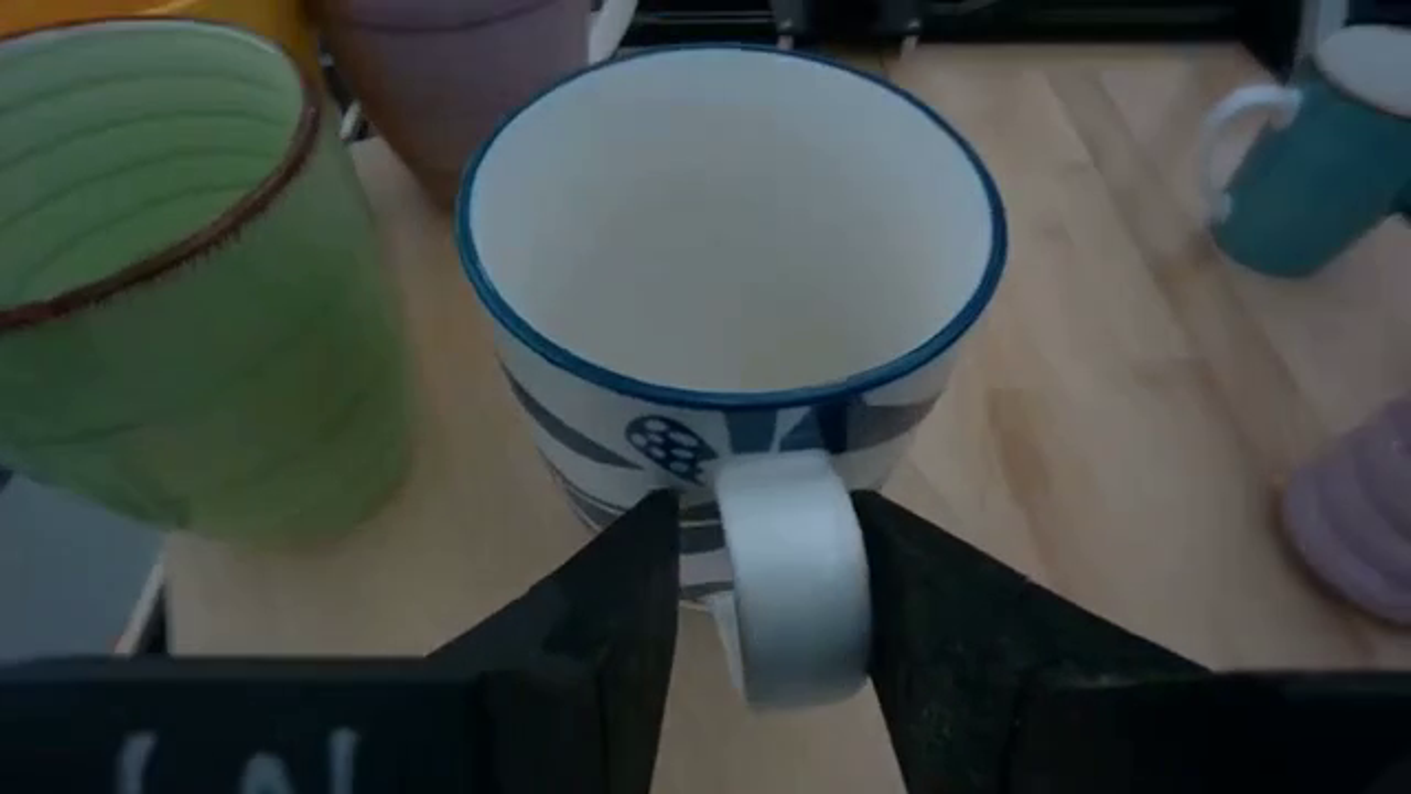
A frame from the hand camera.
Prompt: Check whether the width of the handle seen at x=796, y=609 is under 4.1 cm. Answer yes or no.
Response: yes

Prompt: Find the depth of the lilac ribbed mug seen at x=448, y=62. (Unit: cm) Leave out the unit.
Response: 20.4

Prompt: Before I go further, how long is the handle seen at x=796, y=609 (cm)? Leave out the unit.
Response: 3.2

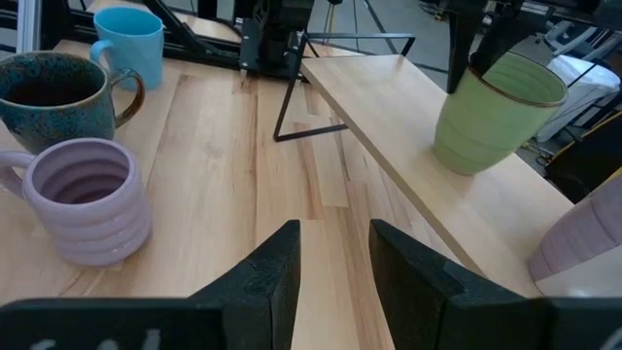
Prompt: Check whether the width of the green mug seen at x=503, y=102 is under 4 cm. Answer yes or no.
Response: no

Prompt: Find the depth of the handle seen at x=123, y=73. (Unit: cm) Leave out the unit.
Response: 36.9

